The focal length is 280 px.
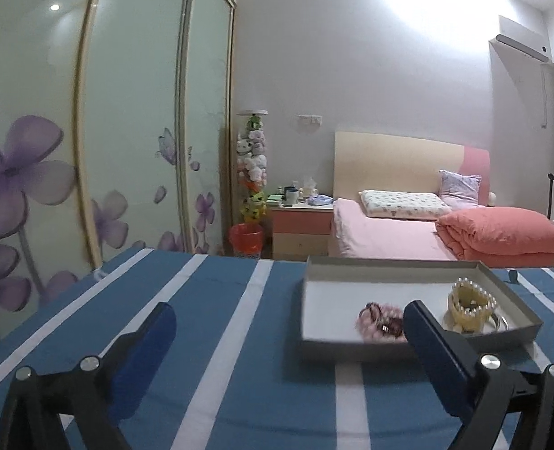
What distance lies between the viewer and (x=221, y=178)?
2.170 m

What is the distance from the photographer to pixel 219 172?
2116 millimetres

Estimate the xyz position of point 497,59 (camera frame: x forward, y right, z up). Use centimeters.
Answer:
(165.6, 209.4, 162.1)

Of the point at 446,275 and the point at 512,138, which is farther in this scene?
the point at 512,138

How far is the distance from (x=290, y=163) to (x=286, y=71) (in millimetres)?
791

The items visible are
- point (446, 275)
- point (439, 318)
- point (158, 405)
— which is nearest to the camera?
point (158, 405)

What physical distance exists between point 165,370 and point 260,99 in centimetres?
224.3

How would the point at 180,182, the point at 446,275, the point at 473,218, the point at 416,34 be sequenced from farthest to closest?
the point at 416,34
the point at 180,182
the point at 473,218
the point at 446,275

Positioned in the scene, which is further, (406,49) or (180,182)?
(406,49)

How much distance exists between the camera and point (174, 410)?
19.6 cm

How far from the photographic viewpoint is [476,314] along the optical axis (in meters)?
0.266

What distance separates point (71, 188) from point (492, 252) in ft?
5.503

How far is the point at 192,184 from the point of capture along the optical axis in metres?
1.641

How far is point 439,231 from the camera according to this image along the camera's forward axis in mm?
1452

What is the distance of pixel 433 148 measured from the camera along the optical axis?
6.505 feet

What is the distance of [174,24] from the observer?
1150 mm

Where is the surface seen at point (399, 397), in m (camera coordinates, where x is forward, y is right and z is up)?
(0.205, 0.114, -0.163)

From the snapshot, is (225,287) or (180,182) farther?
(180,182)

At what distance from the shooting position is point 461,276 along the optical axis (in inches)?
15.89

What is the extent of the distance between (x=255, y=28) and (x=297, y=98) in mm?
776

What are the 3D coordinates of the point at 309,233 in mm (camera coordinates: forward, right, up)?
(2037, 237, -59)

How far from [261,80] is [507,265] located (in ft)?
7.166

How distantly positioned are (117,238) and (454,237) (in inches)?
63.70
